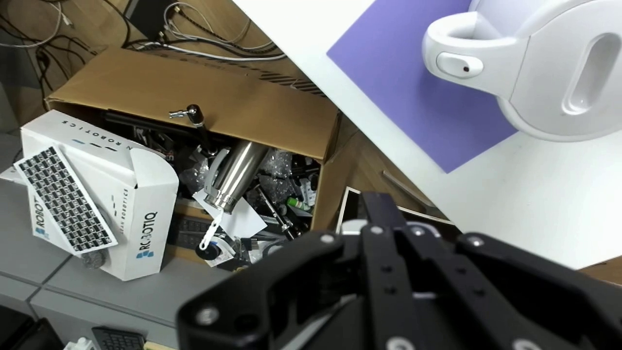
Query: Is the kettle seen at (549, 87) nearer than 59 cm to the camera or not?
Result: yep
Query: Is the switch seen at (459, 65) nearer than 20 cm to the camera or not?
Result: nope
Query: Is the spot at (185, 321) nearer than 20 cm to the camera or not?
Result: yep
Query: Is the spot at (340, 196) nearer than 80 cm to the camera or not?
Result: nope
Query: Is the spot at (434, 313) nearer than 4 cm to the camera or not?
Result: nope
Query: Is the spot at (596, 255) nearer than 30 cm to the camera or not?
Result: nope
